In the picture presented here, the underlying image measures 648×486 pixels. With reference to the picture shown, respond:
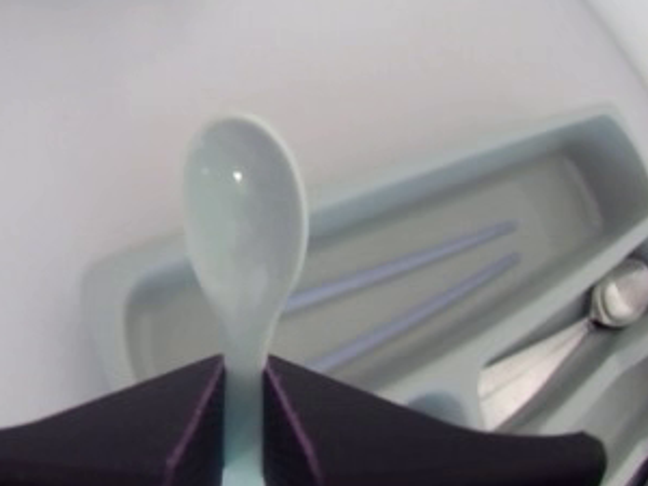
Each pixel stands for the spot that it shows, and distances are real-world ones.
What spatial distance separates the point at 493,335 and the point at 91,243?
178 millimetres

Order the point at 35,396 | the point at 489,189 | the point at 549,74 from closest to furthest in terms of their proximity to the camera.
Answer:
the point at 35,396, the point at 489,189, the point at 549,74

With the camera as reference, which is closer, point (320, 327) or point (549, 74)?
point (320, 327)

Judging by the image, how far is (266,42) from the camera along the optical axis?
0.898 ft

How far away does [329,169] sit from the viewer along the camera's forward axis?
0.841 ft

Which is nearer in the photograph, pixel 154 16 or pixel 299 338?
pixel 299 338

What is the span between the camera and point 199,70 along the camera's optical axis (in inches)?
9.79

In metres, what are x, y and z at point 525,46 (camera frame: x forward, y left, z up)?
(0.392, -0.187, 0.173)

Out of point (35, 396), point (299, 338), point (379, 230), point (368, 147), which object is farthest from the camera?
point (368, 147)

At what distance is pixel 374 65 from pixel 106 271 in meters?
0.216

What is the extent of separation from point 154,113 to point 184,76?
1.18 inches

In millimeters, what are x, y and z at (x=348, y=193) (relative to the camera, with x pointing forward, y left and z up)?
(200, -10, 20)

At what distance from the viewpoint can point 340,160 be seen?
0.261 m

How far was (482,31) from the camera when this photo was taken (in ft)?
1.216

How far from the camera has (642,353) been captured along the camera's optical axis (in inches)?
10.18

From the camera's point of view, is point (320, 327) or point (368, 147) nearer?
point (320, 327)

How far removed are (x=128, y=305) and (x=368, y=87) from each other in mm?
199

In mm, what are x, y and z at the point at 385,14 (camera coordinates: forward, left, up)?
(327, -49, 164)

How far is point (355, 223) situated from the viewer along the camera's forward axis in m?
0.237

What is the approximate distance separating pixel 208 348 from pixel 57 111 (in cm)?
13.7

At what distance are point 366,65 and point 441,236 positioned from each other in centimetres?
11.8

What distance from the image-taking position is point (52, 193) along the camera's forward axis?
195 millimetres

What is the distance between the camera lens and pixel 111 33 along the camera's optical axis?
23.6 centimetres
